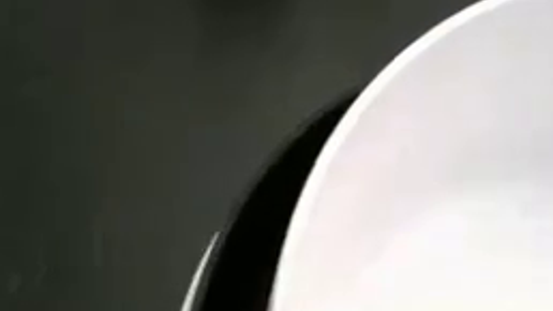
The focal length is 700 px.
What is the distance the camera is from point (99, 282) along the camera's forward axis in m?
0.25

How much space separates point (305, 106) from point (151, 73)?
2.49 inches

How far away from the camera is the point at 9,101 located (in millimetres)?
275

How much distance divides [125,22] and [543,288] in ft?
0.66

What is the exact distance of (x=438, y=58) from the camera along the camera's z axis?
5.18 inches

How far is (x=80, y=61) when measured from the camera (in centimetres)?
28.4

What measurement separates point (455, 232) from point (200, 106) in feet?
0.48

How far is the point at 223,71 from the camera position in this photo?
286mm

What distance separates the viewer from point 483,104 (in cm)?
14.6

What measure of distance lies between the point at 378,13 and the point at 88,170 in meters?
0.13

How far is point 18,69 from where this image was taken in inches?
11.07

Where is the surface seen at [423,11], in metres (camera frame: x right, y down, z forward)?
(0.057, -0.056, 0.295)

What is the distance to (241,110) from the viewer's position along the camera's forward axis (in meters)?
0.28

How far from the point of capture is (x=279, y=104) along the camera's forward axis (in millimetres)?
280

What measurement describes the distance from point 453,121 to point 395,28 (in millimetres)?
155

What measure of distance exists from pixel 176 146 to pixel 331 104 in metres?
0.06

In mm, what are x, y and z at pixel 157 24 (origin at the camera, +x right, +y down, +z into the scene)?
(-50, -54, 292)

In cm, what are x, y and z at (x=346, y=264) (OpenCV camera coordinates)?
(1.3, 2.2, 13.9)
